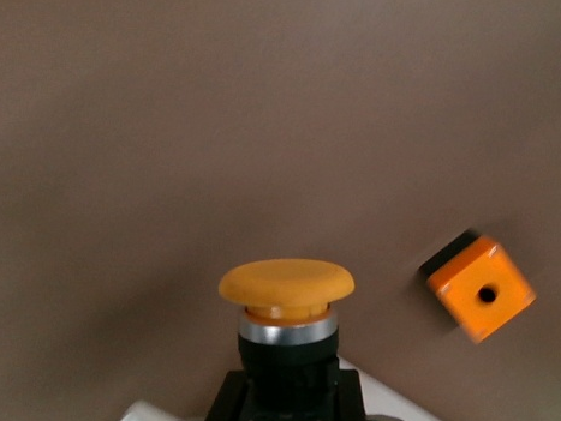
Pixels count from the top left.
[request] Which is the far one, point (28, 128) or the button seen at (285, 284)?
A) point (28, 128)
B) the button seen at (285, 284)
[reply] A) point (28, 128)
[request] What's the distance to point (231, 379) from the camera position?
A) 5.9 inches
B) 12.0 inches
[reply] A) 5.9 inches
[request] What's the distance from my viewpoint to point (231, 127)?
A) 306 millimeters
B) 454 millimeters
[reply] B) 454 millimeters
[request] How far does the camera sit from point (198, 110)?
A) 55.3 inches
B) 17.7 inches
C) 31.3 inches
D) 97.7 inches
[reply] B) 17.7 inches
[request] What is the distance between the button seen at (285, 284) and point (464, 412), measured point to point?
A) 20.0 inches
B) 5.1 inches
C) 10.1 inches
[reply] A) 20.0 inches
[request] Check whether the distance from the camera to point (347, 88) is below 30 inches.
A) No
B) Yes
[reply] B) Yes
